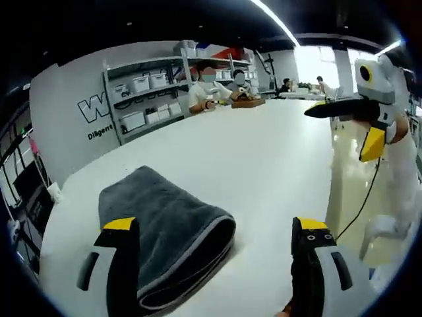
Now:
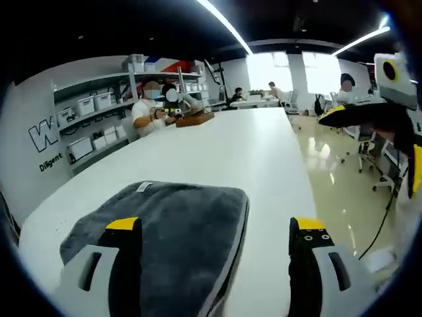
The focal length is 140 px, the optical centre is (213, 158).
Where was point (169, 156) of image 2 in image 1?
[231, 125]
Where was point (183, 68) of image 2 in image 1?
[233, 55]
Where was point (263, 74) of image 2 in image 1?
[311, 68]
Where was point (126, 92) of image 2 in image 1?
[180, 74]
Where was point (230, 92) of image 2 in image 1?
[279, 83]
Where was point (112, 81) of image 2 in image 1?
[164, 63]
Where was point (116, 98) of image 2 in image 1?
[169, 79]
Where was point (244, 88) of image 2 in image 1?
[292, 80]
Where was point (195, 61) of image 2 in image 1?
[244, 49]
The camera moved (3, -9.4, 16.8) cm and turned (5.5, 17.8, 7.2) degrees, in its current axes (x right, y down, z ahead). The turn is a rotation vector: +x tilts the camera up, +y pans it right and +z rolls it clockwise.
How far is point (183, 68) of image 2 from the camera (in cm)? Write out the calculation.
In image 1: (233, 55)
Lens distortion: too large to triangulate
Depth ≈ 424.8 cm
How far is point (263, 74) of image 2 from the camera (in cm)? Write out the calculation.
In image 1: (311, 68)
Lens distortion: too large to triangulate
Depth ≈ 500.4 cm
